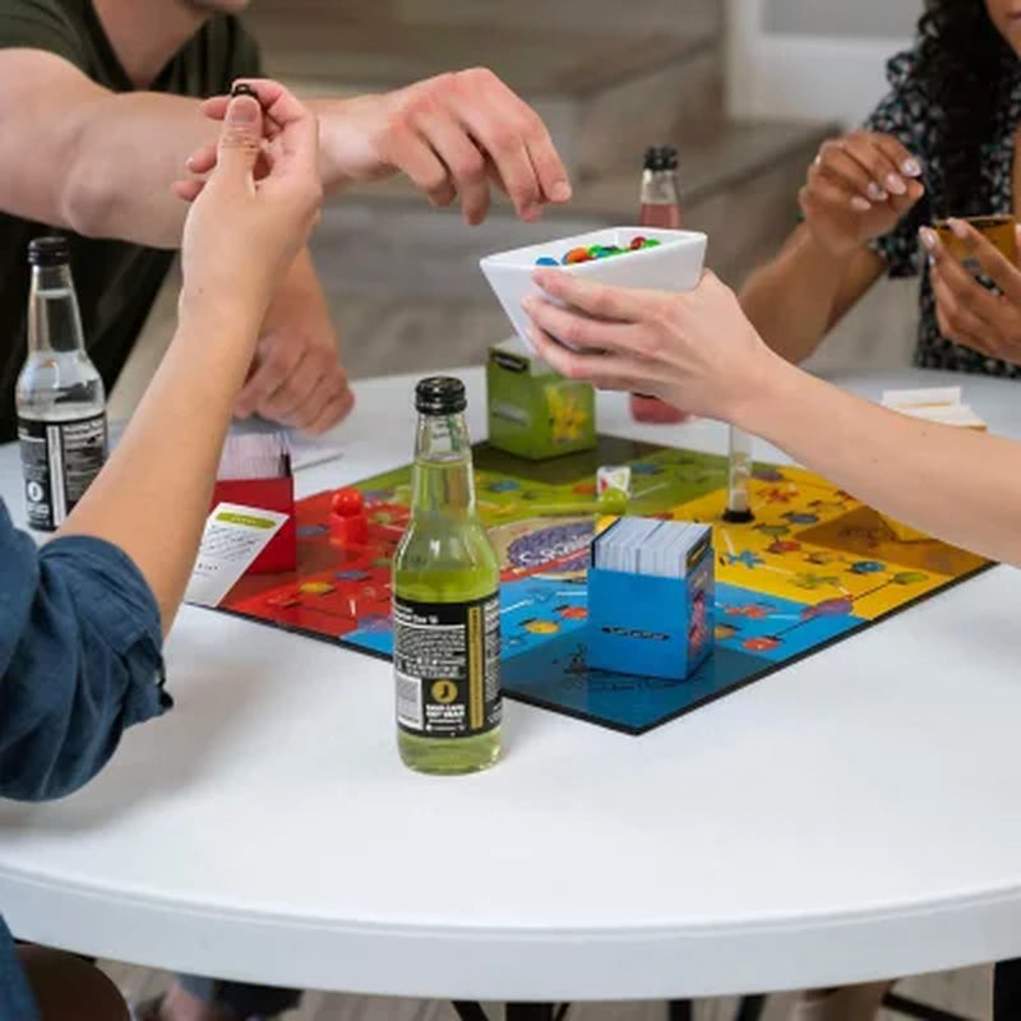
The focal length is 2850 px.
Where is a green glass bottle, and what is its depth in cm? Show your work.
Pixel: (447, 603)
Opposite edges: (439, 377), (447, 771)
Apparent span = √((447 - 439)² + (771 - 377)²) = 394 px
True span ≈ 22.9 cm
Depth = focal length × true span / apparent span = 2850 × 22.9 / 394 = 165.6 cm
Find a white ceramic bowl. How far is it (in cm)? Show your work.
Pixel: (614, 271)
Opposite edges: (486, 278), (703, 250)
Apparent span = √((703 - 486)² + (278 - 250)²) = 219 px
True span ≈ 13.7 cm
Depth = focal length × true span / apparent span = 2850 × 13.7 / 219 = 178.3 cm
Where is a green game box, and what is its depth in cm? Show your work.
Pixel: (536, 406)
Opposite edges: (488, 359), (590, 449)
Apparent span = √((590 - 488)² + (449 - 359)²) = 136 px
True span ≈ 10.7 cm
Depth = focal length × true span / apparent span = 2850 × 10.7 / 136 = 224.2 cm
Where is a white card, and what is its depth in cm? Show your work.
Pixel: (229, 549)
Opposite edges: (192, 601), (259, 508)
Apparent span = √((259 - 192)² + (601 - 508)²) = 115 px
True span ≈ 7.9 cm
Depth = focal length × true span / apparent span = 2850 × 7.9 / 115 = 195.8 cm
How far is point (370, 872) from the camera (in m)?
1.555
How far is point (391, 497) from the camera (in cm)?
213.2
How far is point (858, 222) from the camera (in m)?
2.505
